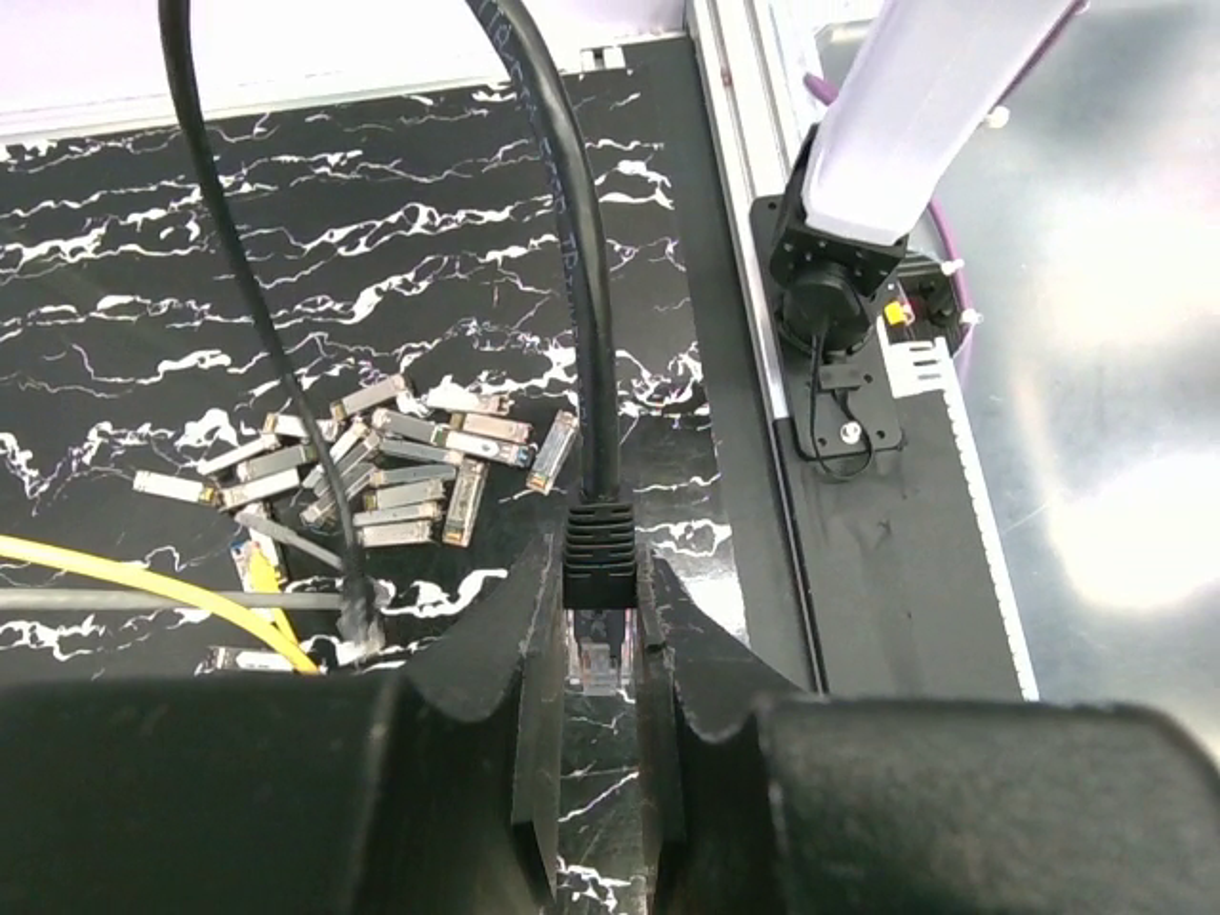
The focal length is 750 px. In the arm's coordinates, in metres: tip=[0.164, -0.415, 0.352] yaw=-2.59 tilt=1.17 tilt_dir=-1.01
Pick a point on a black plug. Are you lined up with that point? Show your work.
Black plug: at (601, 544)
Going straight down, the gripper lands at: (603, 560)
Gap right in the image ≈ 0.001 m
Gap up in the image ≈ -0.002 m
Image right, in the arm's axes = (cos(yaw), sin(yaw)) = (cos(-2.59), sin(-2.59)) = (-0.852, -0.524)
Image up, in the arm's axes = (-sin(yaw), cos(yaw)) = (0.524, -0.852)
Move = gap right × image right + gap up × image up = 0.001 × (-0.852, -0.524) + (-0.002) × (0.524, -0.852) = (-0.002, 0.001) m
Goal = tip + move = (0.164, -0.415) + (-0.002, 0.001) = (0.162, -0.414) m
Distance to move = √((-0.002)² + 0.001²) = 0.002 m
Lined up (within 0.02 m)? 0.002 < 0.02, so yes
